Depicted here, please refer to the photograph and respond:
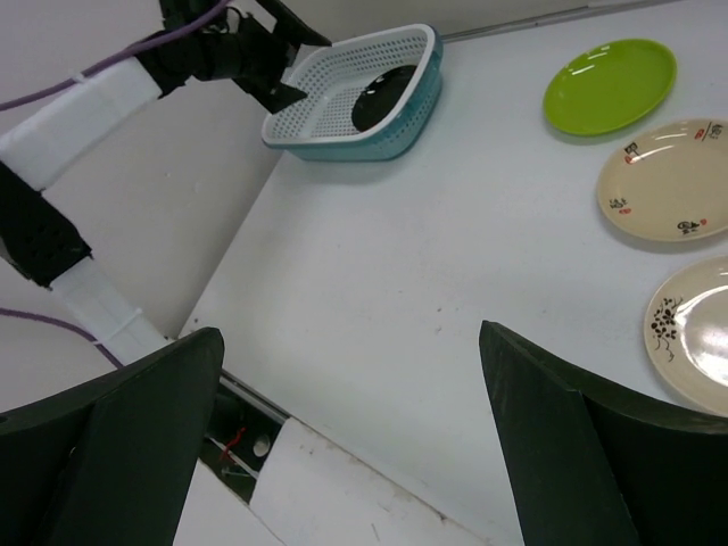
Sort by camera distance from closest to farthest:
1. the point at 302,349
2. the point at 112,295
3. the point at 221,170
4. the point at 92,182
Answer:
the point at 112,295
the point at 302,349
the point at 92,182
the point at 221,170

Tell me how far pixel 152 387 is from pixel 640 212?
1.689 feet

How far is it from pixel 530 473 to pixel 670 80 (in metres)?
0.580

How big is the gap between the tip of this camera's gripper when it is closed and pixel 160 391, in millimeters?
62

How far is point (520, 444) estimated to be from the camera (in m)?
0.112

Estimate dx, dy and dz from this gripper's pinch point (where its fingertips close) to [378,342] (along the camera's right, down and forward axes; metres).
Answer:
(0.021, 0.069, 0.446)

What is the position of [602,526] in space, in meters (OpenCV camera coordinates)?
(0.039, 0.041, 0.074)

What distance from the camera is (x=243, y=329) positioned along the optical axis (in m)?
0.765

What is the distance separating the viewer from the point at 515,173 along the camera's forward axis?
1.944ft

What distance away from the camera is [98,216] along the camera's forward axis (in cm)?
76.5

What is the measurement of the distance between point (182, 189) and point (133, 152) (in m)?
0.107

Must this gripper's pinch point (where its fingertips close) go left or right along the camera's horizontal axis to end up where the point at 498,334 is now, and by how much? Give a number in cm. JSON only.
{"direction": "right", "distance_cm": 4.3}

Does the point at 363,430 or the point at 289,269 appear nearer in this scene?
the point at 363,430

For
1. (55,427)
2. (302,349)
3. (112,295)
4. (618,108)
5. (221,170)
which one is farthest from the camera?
(221,170)

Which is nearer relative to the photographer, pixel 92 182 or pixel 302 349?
pixel 302 349

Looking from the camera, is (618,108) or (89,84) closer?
(89,84)

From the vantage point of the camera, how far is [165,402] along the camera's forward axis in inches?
4.21

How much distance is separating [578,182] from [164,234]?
713mm

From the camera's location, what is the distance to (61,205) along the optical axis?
723mm

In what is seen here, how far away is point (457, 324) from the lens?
1.775 feet

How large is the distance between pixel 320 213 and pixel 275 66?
251 mm

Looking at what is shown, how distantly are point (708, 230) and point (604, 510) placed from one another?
46.9 centimetres

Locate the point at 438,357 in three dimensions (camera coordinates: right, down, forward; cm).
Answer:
(8.6, 9.7, 53.6)

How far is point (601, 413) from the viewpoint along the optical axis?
7.5 cm

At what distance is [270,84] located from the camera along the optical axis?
0.647 meters

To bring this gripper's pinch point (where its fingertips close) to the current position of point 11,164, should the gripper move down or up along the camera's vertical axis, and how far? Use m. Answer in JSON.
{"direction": "up", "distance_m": 0.125}

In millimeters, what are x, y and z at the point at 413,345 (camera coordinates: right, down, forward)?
(59, 86, 563)
